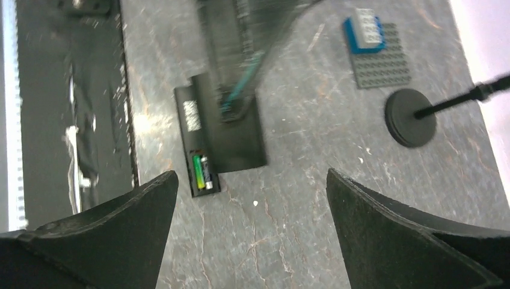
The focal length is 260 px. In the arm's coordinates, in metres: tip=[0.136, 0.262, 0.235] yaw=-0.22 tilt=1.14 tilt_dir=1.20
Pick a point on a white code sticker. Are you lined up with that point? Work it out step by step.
White code sticker: at (188, 105)
Going straight down, the gripper lands at: (203, 192)
Gap right in the picture: about -0.026 m
Gap up in the picture: about 0.117 m
Picture right, in the arm's axes = (cos(yaw), sin(yaw)) = (cos(-0.22), sin(-0.22)) = (0.976, -0.218)
Picture up, in the arm's axes = (-sin(yaw), cos(yaw)) = (0.218, 0.976)
Move = gap right * picture right + gap up * picture up = -0.026 * (0.976, -0.218) + 0.117 * (0.218, 0.976) = (0.000, 0.120) m
New position = tip + move = (0.136, 0.262) + (0.000, 0.120) = (0.136, 0.382) m
Distance to move = sqrt(0.000^2 + 0.120^2) = 0.120 m
Lined up (within 0.02 m)? 0.120 >= 0.02, so no
